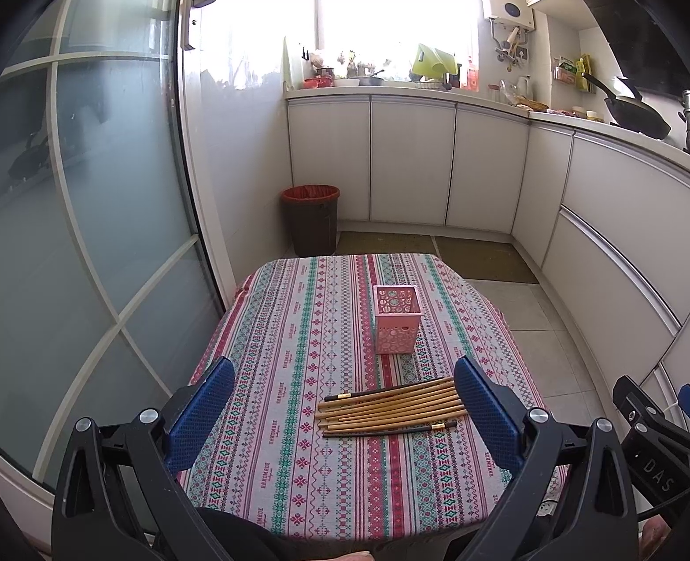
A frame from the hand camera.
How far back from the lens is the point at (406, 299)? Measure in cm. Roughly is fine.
47 cm or so.
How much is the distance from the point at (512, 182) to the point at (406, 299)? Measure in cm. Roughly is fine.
Approximately 112 cm.
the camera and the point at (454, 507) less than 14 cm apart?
No.
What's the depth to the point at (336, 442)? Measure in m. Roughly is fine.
It's 0.33 m away.
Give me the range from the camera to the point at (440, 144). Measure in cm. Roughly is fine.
110 cm.
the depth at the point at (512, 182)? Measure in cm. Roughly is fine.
I'd estimate 113 cm.
